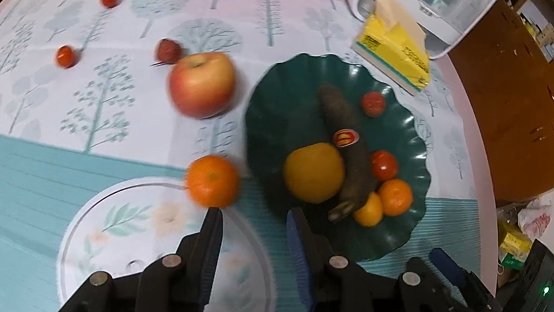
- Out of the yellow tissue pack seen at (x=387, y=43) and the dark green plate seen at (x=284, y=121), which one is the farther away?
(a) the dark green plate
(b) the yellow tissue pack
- b
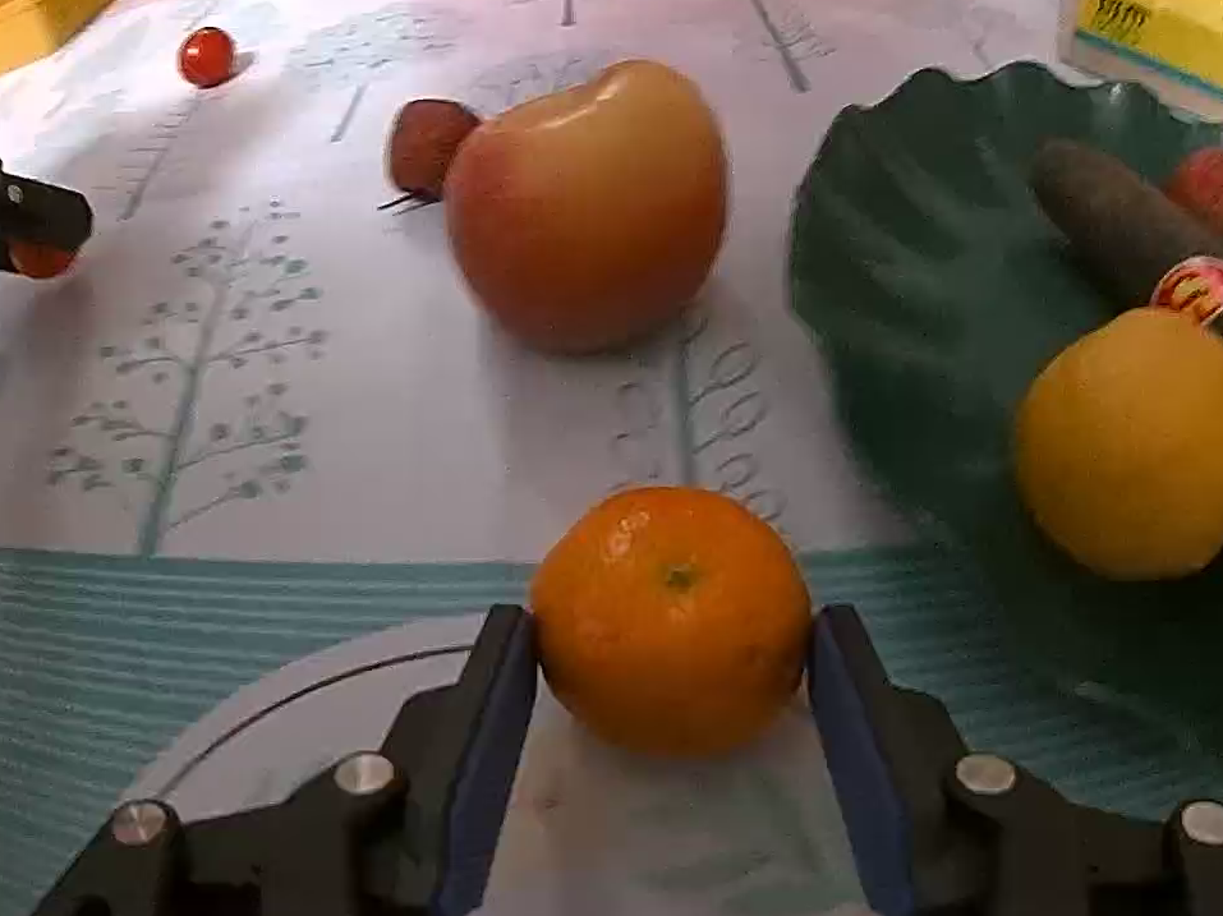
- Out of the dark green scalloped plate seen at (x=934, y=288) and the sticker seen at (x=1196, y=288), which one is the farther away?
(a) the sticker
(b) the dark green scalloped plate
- b
